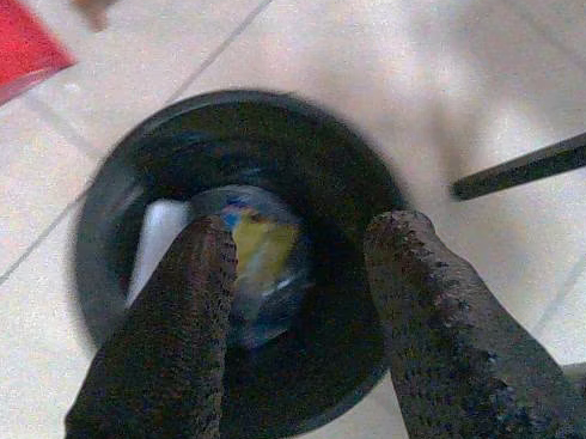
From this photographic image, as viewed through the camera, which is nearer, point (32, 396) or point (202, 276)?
point (202, 276)

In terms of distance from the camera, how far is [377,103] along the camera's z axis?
63.8 cm

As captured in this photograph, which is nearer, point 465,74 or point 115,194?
point 115,194

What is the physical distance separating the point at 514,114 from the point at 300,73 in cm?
30.5

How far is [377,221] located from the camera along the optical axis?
102 mm

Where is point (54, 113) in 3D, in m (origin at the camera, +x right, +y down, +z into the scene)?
(-0.290, -0.129, 0.563)

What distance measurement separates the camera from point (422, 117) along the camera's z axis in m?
0.648

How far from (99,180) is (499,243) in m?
0.516

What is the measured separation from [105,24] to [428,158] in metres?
0.447

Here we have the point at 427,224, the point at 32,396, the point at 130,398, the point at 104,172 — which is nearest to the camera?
the point at 130,398

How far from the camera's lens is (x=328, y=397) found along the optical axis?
35.1cm

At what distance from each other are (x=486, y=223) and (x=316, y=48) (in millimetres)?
320

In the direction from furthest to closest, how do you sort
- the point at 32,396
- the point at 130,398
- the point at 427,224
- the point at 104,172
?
the point at 32,396 > the point at 104,172 > the point at 427,224 > the point at 130,398

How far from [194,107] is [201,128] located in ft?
0.122

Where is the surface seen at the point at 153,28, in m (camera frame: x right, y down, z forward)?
(-0.176, -0.242, 0.590)

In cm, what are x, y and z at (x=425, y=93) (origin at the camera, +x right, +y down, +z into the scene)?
(17.6, -16.9, 65.2)

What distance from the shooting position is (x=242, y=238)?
537 millimetres

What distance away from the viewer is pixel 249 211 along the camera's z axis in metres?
0.543

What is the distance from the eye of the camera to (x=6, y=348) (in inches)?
20.80

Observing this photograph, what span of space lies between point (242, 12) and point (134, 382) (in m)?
0.628

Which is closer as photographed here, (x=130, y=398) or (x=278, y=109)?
(x=130, y=398)

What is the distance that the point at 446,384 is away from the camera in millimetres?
65

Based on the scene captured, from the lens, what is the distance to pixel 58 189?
556mm
